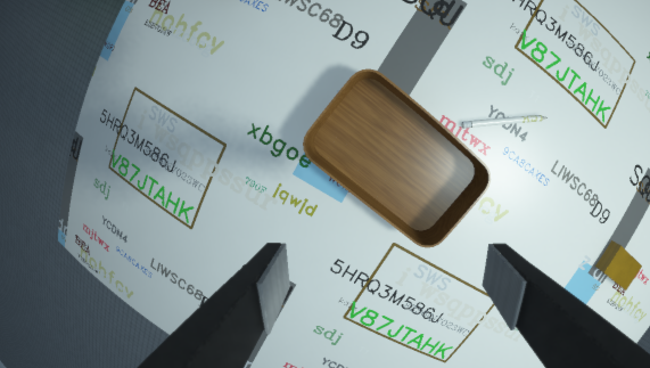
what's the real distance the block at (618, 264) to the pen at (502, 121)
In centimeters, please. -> 26.3 cm
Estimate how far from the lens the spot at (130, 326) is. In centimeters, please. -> 149.6 cm
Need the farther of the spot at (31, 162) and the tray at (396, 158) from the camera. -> the spot at (31, 162)
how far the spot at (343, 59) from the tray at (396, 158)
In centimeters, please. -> 11.8 cm
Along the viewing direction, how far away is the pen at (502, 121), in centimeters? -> 29.6 cm
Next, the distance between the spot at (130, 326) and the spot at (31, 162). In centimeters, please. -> 116.9 cm
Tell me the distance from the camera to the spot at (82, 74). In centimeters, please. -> 126.4 cm
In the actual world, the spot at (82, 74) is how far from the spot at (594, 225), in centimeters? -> 196.1 cm
